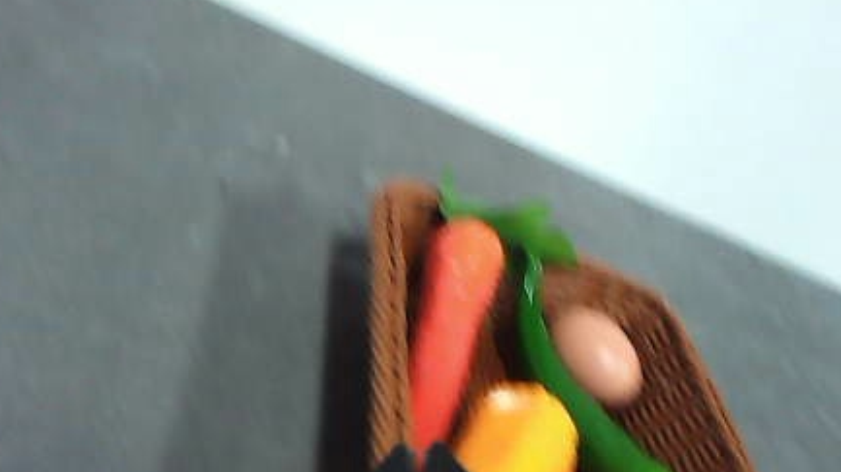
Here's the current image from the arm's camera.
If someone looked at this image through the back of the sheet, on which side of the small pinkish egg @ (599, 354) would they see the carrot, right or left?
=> Right
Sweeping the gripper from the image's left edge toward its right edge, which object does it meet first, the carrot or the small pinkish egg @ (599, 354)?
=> The carrot
